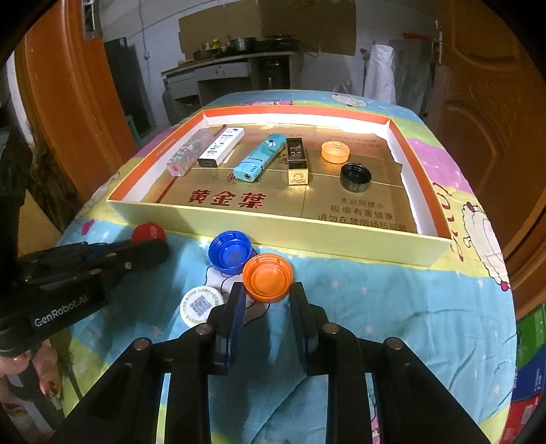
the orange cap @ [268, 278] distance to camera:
5.0 inches
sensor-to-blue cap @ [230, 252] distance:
5.8 inches
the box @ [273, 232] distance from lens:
5.4 inches
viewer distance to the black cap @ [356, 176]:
7.0 inches
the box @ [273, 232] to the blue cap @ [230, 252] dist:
1.4 inches
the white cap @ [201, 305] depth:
4.6 inches
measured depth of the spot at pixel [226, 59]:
47.7 inches
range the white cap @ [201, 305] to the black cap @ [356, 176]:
6.5 inches
